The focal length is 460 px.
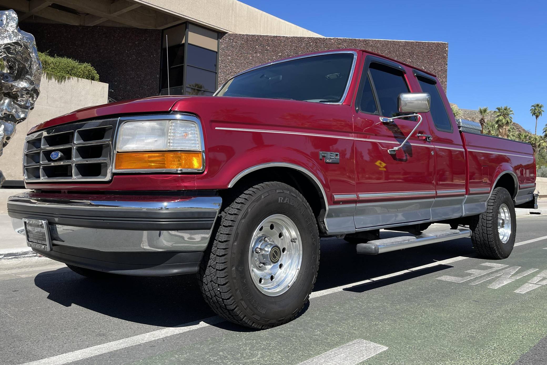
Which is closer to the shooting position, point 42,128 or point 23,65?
point 42,128

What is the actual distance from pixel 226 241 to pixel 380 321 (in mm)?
1303

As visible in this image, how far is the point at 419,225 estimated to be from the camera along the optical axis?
5.16 meters

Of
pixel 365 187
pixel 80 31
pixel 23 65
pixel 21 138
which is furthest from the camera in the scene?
pixel 80 31

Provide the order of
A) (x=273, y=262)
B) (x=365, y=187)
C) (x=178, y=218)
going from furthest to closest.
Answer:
(x=365, y=187) → (x=273, y=262) → (x=178, y=218)

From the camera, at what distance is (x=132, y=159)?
9.04 feet

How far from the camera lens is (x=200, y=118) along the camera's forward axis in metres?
2.75

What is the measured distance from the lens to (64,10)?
764 inches

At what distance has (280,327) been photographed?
3.12 metres

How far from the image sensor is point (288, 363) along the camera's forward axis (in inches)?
97.7

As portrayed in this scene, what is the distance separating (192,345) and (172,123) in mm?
1319

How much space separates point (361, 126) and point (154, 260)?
2.06 meters

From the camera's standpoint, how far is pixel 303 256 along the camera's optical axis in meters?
3.26

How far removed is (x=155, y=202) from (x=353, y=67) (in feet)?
7.55

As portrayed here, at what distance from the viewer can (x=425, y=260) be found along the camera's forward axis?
5.90m

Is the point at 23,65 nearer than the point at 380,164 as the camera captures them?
No

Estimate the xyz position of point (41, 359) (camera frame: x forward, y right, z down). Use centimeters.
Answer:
(250, -126, 96)

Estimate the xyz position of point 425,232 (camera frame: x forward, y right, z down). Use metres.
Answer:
(4.69, 1.55, 0.51)

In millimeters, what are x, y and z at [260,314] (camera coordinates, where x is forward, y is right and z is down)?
(2918, -83, 837)

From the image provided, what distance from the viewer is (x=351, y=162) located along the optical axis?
12.1ft

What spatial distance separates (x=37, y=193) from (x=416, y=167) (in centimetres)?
327

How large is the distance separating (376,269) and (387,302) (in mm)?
1503

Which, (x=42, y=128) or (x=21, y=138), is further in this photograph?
(x=21, y=138)
